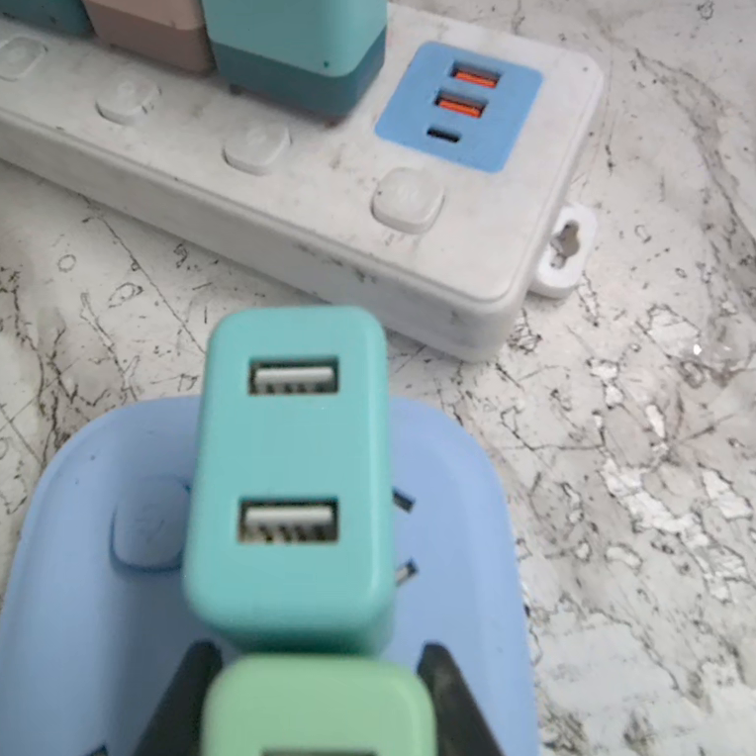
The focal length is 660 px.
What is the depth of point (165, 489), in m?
0.123
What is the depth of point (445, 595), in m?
0.112
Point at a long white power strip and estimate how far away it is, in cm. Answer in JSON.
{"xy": [406, 234], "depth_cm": 14.7}
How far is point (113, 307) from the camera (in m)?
0.178
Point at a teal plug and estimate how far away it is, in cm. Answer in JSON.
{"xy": [287, 534], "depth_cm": 7.6}
